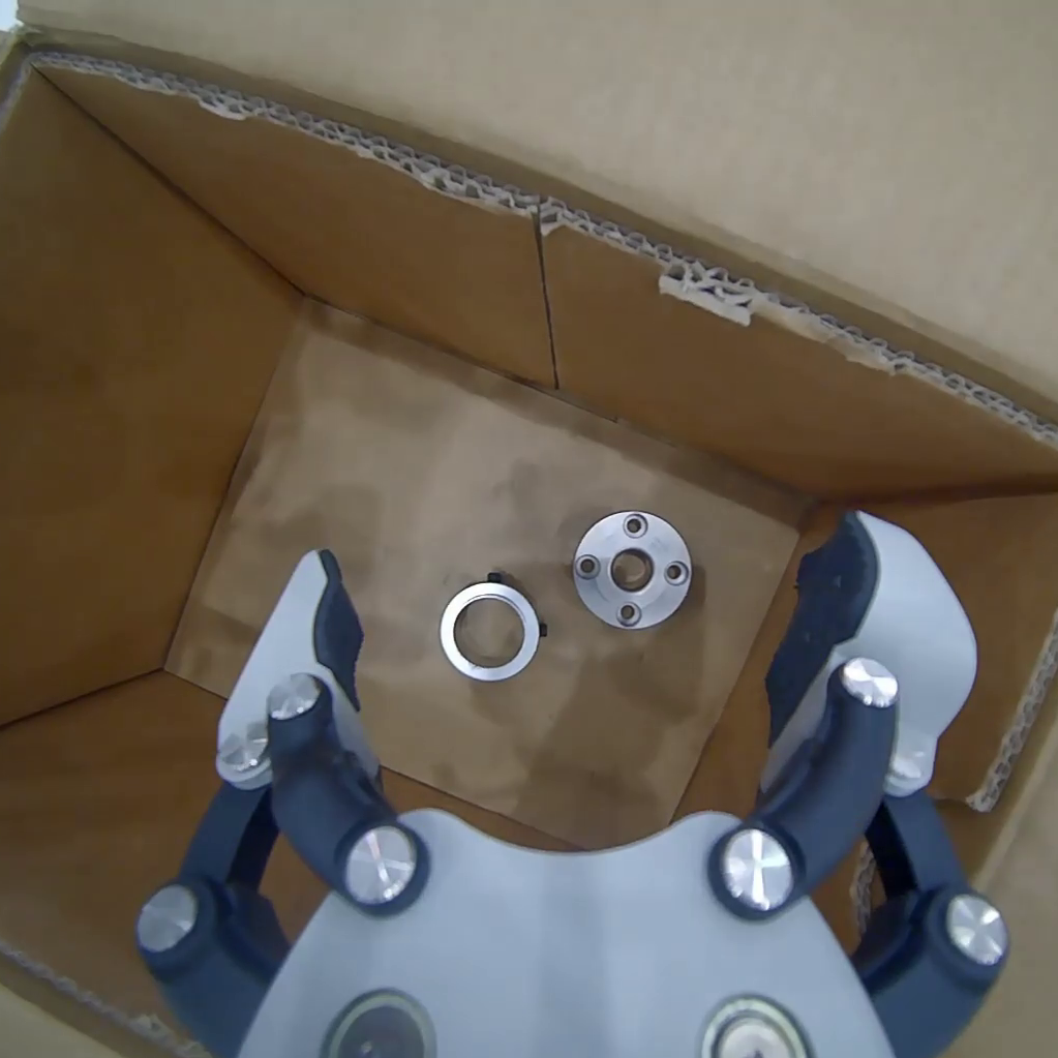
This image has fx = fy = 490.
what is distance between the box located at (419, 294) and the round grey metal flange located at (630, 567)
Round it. 15 cm.
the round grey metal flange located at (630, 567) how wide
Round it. 6 cm.
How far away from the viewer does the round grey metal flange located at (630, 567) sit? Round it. 24 cm.
